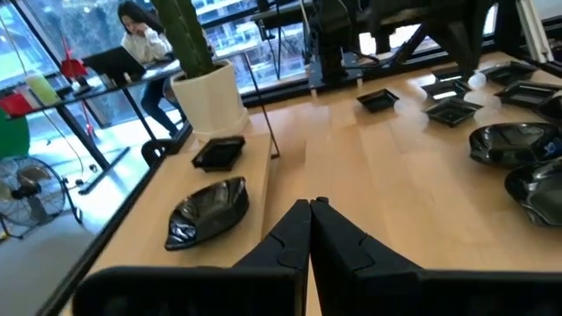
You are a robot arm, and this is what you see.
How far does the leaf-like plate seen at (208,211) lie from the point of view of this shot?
Roughly 304 mm
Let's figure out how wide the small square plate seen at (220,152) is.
Roughly 65 mm
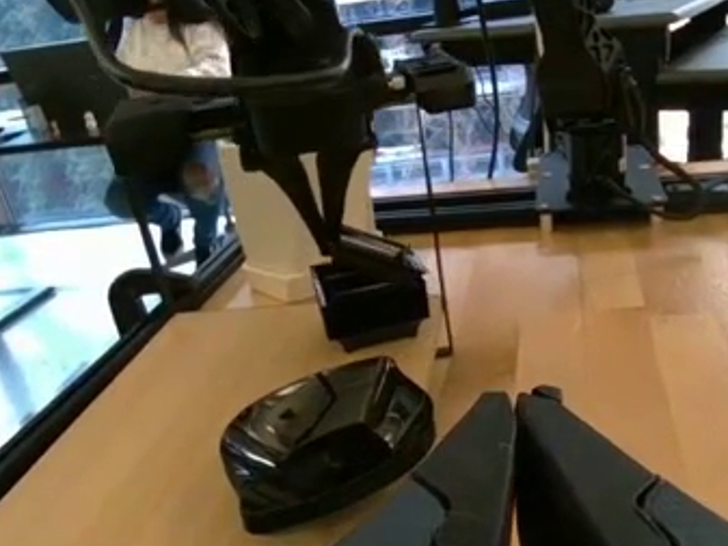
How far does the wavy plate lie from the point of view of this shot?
Roughly 327 mm
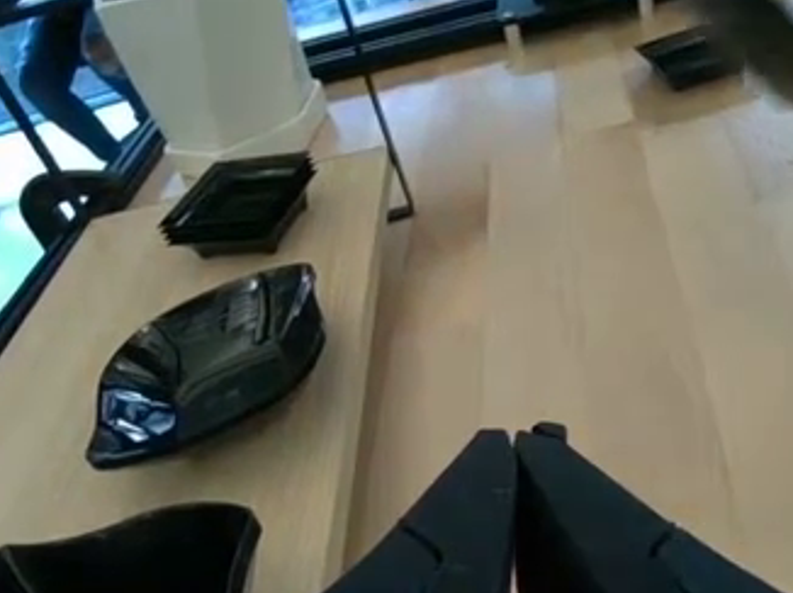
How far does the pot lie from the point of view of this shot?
Roughly 527 mm
